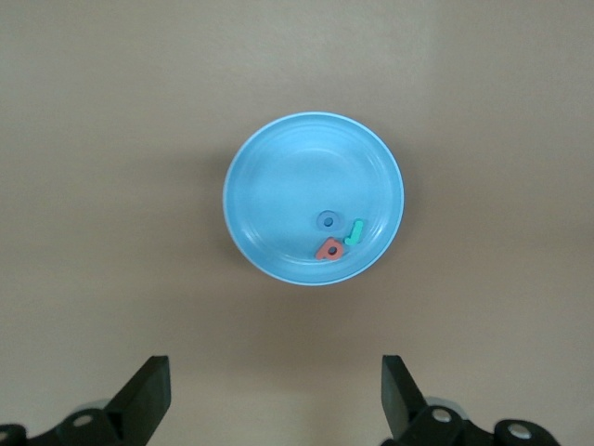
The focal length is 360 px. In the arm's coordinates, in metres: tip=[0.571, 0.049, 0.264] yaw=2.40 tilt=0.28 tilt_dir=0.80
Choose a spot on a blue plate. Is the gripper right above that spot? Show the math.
Blue plate: at (314, 190)
Spot straight below the gripper: (291, 197)
Error right in the picture ~ 0.025 m
Error up in the picture ~ 0.007 m
Picture right, in the arm's axes = (cos(yaw), sin(yaw)) = (cos(2.40), sin(2.40)) = (-0.737, 0.675)
Picture up, in the arm's axes = (-sin(yaw), cos(yaw)) = (-0.675, -0.737)
Move = error right * picture right + error up * picture up = 0.025 * (-0.737, 0.675) + 0.007 * (-0.675, -0.737) = (-0.023, 0.012) m
Target = tip + move = (0.571, 0.049) + (-0.023, 0.012) = (0.548, 0.061) m
Distance to move = sqrt((-0.023)**2 + 0.012**2) = 0.026 m
Lined up (within 0.02 m)? 0.026 >= 0.02, so no
